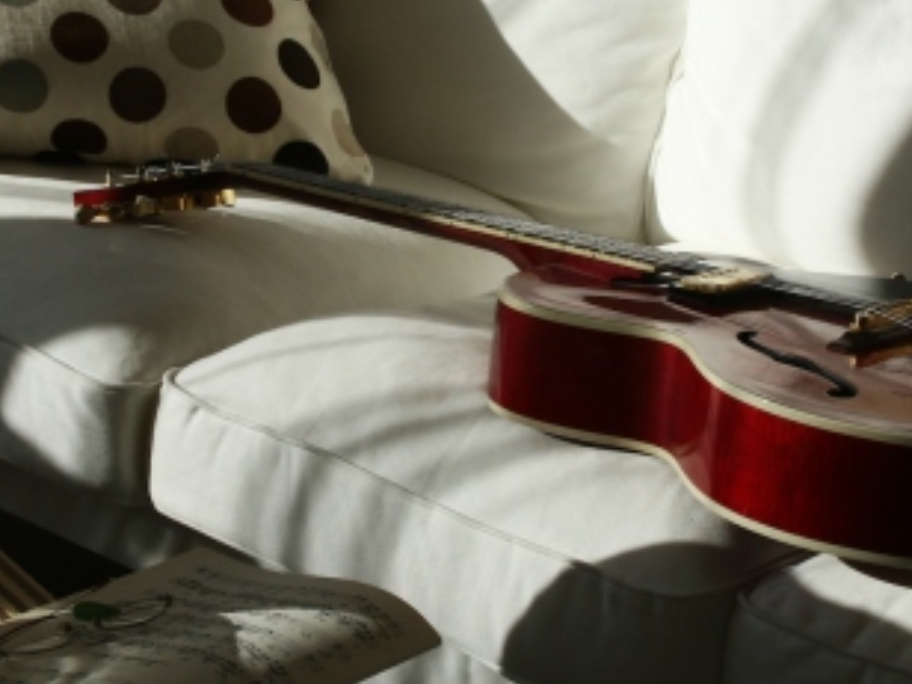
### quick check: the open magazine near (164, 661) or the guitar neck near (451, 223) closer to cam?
The open magazine.

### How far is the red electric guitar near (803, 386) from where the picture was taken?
240.0 centimeters.

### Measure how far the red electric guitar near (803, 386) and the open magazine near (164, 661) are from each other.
55.9 centimeters.

